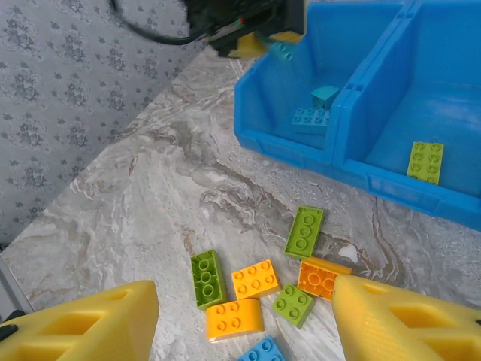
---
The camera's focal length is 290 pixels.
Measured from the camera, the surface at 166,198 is 46.9 cm away.
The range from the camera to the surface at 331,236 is 34.2 cm.
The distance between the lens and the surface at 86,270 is 43.8 cm.
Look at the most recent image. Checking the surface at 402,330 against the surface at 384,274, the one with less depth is the surface at 402,330.
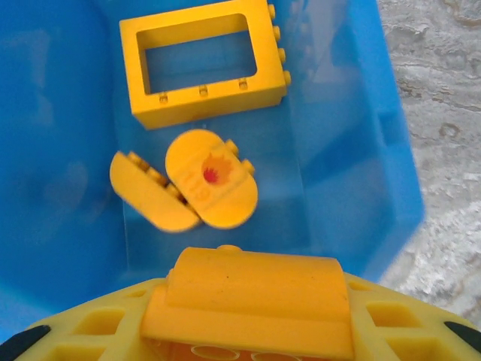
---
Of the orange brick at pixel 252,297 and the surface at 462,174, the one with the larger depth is the surface at 462,174.
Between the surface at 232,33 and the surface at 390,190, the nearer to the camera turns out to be the surface at 390,190.
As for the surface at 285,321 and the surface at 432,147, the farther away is the surface at 432,147.
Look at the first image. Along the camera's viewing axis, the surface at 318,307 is 30.3 cm out.
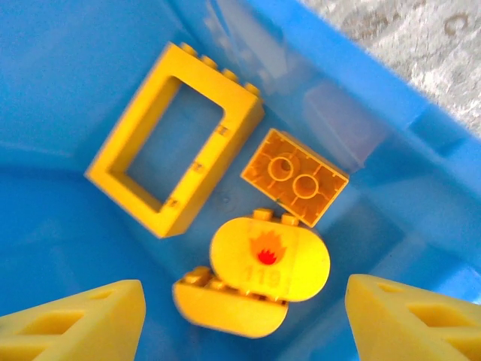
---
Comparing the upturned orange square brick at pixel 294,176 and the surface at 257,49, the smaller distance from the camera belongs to the surface at 257,49.
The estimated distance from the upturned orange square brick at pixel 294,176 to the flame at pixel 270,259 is 4.4 cm.
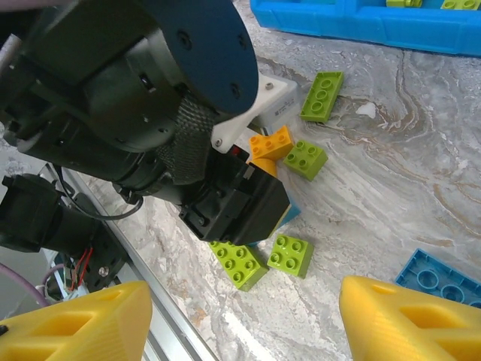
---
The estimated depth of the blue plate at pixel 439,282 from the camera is 20.4 cm.
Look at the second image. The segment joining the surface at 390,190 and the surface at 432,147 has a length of 14.1 cm.
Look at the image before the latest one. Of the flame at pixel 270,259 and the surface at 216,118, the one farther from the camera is the surface at 216,118.
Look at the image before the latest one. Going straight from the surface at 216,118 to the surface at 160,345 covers 13.1 cm.
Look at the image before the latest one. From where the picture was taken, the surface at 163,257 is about 19.4 cm away.
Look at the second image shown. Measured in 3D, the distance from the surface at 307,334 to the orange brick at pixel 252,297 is 1.4 cm.
